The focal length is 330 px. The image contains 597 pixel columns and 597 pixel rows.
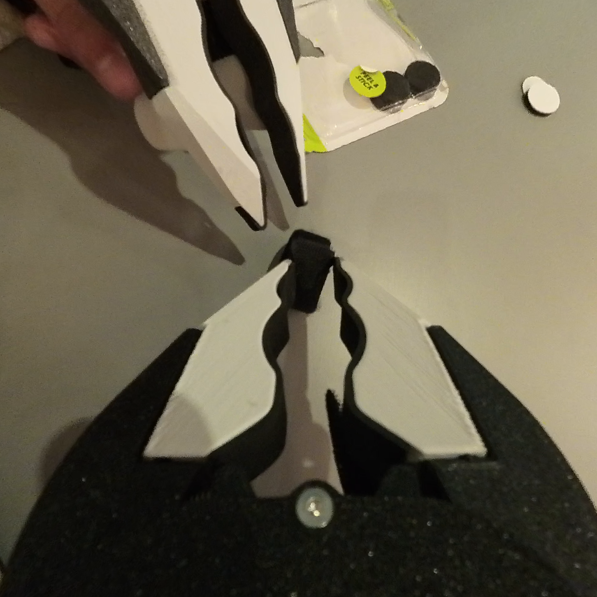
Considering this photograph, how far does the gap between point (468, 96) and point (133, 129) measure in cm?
23.4

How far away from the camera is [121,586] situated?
46 mm

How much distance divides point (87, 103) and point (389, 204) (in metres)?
0.197

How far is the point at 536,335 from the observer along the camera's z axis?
0.197 metres

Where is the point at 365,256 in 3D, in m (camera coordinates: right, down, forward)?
(0.042, -0.026, 0.201)

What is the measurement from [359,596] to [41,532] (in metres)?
0.050

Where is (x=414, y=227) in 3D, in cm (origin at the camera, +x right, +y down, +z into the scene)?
(7.6, -4.6, 20.8)

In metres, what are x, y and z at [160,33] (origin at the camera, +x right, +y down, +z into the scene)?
(-0.046, -0.090, 0.114)

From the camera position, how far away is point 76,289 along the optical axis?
0.607 ft

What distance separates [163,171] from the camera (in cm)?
20.5

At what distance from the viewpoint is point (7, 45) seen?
21.6 centimetres

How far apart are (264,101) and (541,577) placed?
178 mm

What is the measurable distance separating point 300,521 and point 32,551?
0.041m

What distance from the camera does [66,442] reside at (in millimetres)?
168

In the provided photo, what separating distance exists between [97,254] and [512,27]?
1.153 ft

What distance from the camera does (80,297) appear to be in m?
0.184

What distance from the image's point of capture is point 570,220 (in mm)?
217

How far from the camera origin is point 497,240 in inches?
8.27
